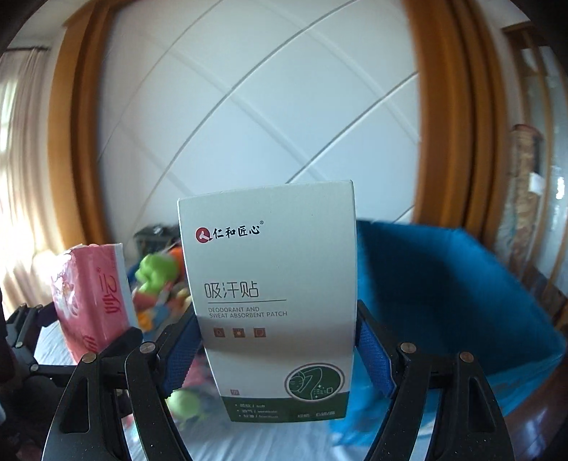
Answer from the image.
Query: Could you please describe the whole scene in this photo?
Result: A white and green carton with Chinese and English text is in the foreground, between black gripper jaws with blue pads. Behind it are a large blue open container, a pile of colourful items and a pink package near another black mechanism on the left. The background shows a white panelled wall with diagonal lines, framed by brown wooden trim, and a curtain on the left.
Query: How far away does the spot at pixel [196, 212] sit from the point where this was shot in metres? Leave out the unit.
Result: 0.091
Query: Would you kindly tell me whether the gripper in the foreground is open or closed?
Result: Open, around a carton
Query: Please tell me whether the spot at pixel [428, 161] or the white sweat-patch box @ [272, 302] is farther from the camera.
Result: spot at pixel [428, 161]
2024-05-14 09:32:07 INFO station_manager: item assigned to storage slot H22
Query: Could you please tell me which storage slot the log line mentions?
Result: Slot H22
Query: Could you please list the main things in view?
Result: In view are a white and green carton, black gripper jaws with blue pads, a pink package, a blue open container, a pile of colourful items, a curtain and a white panelled wall with wooden trim.
